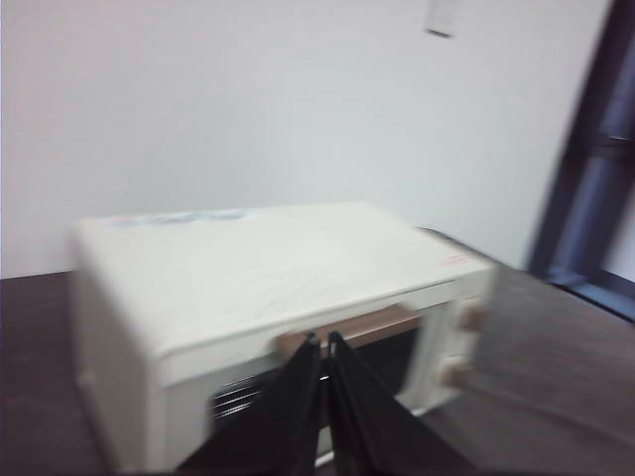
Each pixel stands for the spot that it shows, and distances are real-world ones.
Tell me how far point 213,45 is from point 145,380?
0.568 m

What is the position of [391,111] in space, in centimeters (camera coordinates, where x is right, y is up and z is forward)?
(14.4, 27.6, 97.8)

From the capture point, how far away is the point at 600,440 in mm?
563

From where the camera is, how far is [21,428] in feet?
1.421

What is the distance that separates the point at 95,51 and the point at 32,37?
7.4 cm

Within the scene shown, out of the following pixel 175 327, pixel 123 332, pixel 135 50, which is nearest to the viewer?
pixel 175 327

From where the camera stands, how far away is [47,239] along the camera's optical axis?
665 millimetres

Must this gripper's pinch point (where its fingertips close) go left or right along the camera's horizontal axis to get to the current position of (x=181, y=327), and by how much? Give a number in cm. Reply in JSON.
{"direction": "left", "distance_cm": 9.2}

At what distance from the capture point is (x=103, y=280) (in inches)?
13.11

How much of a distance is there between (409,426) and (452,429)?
0.518 metres

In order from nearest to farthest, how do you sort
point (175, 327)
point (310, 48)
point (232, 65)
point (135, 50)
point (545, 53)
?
point (175, 327), point (135, 50), point (232, 65), point (310, 48), point (545, 53)

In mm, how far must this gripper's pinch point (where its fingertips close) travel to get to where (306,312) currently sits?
205

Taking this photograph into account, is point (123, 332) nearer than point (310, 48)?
Yes

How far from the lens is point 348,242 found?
46.7 cm

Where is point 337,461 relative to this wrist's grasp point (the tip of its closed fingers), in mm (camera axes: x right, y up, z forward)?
(2, -19, -25)

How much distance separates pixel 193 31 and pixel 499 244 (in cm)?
121.7

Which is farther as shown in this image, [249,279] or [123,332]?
[249,279]

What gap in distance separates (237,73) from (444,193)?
701 mm

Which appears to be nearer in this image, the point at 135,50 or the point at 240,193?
the point at 135,50

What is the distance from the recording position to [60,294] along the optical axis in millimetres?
649

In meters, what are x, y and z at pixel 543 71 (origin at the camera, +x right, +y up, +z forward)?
(0.610, 0.467, 1.267)

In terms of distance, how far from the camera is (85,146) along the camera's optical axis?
2.115 feet

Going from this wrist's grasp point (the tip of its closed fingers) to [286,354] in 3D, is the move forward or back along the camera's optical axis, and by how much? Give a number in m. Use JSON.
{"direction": "forward", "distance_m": 0.176}

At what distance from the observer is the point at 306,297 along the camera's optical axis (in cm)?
34.5

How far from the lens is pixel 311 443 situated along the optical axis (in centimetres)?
9.4

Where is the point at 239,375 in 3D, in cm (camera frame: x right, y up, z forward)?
(-5.9, -9.4, 31.0)

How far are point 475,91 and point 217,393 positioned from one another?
1.048 metres
